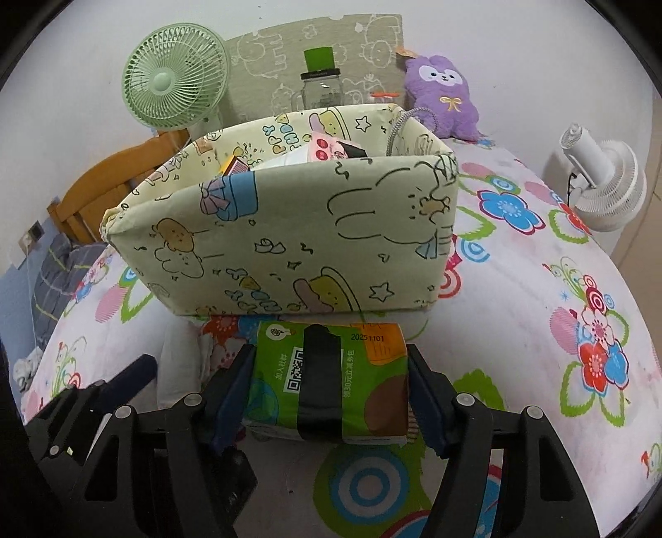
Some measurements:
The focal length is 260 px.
closer to camera (the surface at (502, 106) vs the surface at (440, 209)):
the surface at (440, 209)
the surface at (149, 192) depth beyond the surface at (538, 376):
3.8 cm
the surface at (233, 240) distance to camera:
11.4 cm
3D dist the surface at (538, 376) to the surface at (149, 192):
28.4 cm
the surface at (381, 238) range from camera:
11.0 cm
line length the surface at (502, 106) to the surface at (381, 238):
65.5 cm
the surface at (301, 341) observed depth:
11.7 cm
